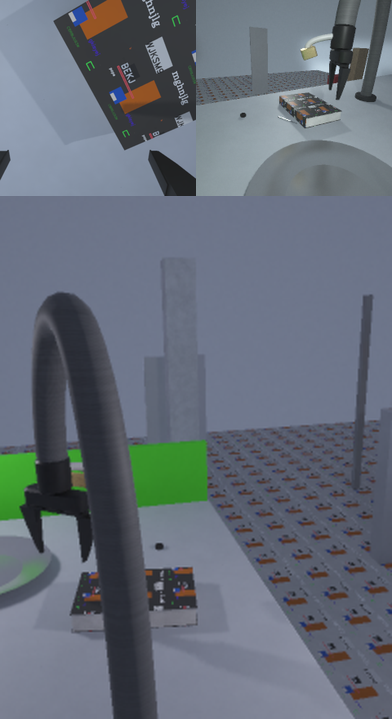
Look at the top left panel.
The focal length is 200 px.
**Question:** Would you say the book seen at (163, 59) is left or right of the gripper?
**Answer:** Right.

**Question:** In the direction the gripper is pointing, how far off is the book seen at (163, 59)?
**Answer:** I'd say 67mm.

